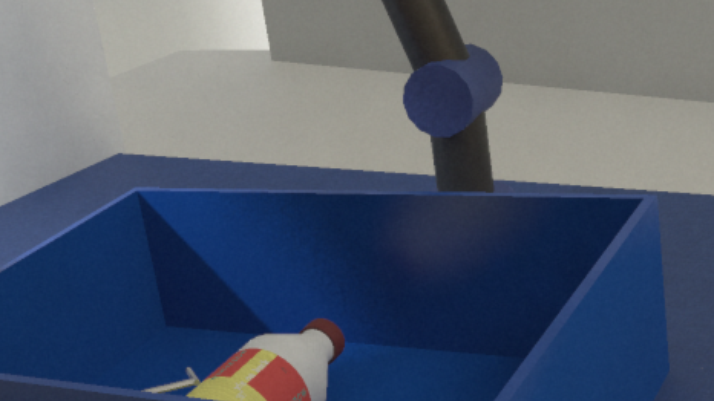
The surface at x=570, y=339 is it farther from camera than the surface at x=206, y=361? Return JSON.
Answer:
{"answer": false}
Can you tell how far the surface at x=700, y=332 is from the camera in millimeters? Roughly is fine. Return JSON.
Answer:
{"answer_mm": 859}
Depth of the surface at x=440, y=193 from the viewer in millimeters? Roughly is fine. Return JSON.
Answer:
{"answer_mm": 838}
